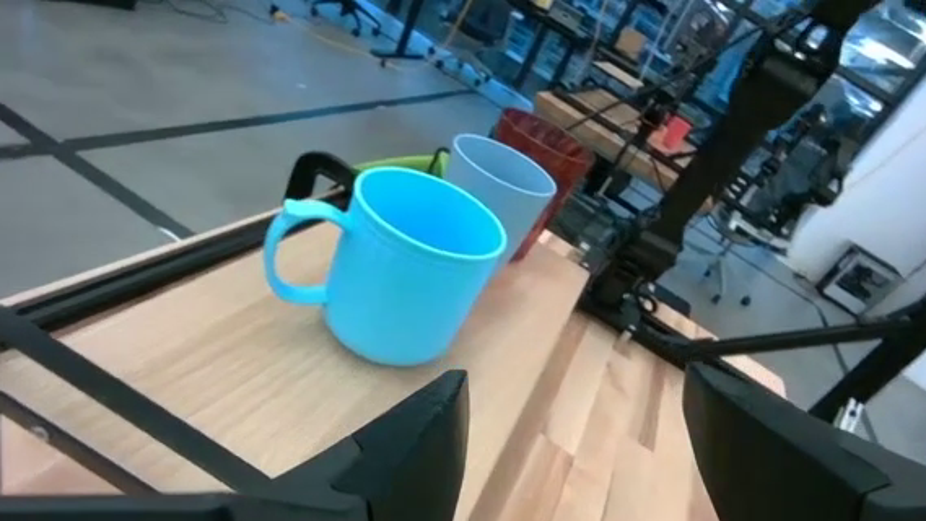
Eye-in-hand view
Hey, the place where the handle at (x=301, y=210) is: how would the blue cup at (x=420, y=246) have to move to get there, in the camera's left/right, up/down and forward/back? 57 millimeters left, then 17 millimeters up, then 2 millimeters back
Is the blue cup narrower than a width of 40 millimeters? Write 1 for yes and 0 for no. 0
